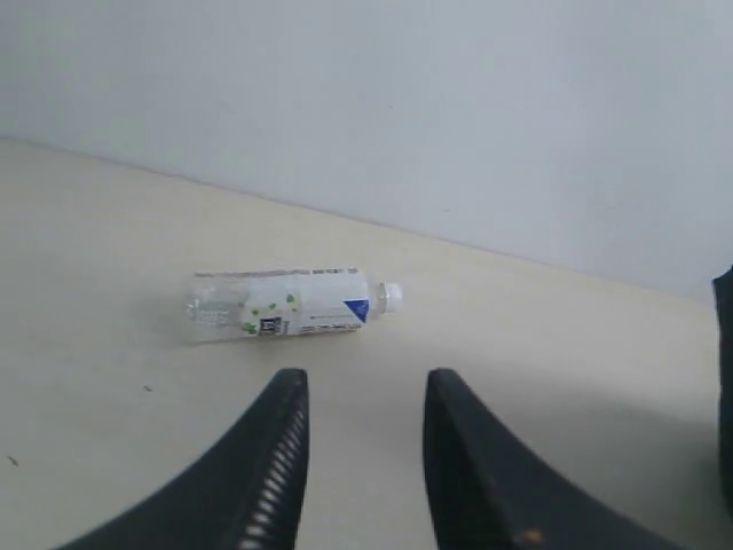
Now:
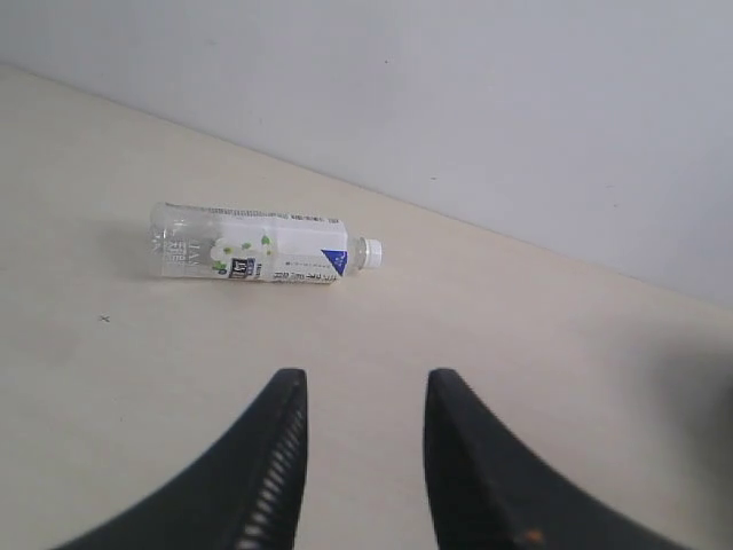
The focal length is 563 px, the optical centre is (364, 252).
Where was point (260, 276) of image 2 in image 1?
[288, 332]
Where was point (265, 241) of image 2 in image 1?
[289, 299]
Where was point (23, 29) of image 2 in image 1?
[52, 110]
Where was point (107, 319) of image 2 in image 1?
[150, 389]
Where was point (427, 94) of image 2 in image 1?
[433, 133]
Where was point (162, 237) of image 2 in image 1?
[194, 306]
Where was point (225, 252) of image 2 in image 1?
[253, 314]
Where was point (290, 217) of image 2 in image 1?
[311, 272]
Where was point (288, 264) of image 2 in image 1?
[312, 318]
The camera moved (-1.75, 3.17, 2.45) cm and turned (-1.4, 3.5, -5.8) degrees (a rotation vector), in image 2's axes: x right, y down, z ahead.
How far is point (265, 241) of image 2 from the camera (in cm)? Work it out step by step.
Match in image 1: (289, 299)
Lens distortion: small
Without the rotation = (289, 299) rotated by (1.4, -3.5, 5.8) degrees = (250, 276)
Shift in y = 276 − 241 = 35 px
Pixels from centre = 276 − 252 = 24 px
Depth = (focal length × move down − pixels from centre × move ahead) / shift = (563 × 3.17 − 24 × 2.45) / 35 = (1784.71 − 58.8) / 35 = 1725.91 / 35 = 49.3 cm
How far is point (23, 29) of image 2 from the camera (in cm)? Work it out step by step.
Match in image 1: (52, 110)
Lens distortion: small
Without the rotation = (52, 110) rotated by (1.4, -3.5, 5.8) degrees = (21, 56)
Shift in y = 56 − 29 = 27 px
Pixels from centre = 56 − 252 = -196 px
Depth = (focal length × move down − pixels from centre × move ahead) / shift = (563 × 3.17 − (-196) × 2.45) / 27 = (1784.71 − (-480.2)) / 27 = 2264.91 / 27 = 83.9 cm
